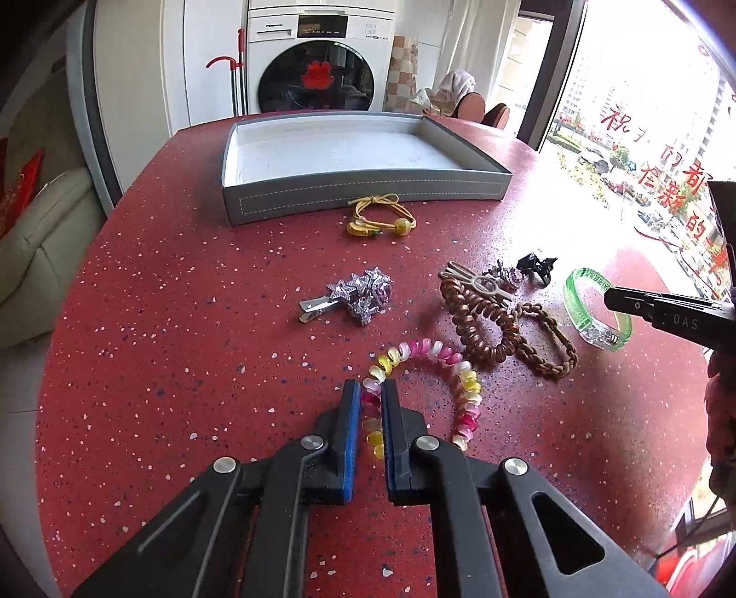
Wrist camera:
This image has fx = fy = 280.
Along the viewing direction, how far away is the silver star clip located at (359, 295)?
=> approximately 16.9 cm
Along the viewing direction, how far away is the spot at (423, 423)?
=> approximately 9.1 cm
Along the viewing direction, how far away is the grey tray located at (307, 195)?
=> approximately 20.8 cm
